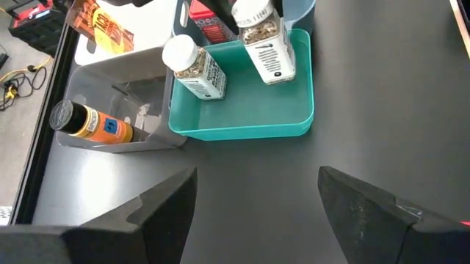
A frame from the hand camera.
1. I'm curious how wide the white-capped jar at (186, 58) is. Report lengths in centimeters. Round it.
5 cm
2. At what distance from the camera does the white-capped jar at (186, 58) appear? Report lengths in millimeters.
284 mm
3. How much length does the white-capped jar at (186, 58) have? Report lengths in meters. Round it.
0.11 m
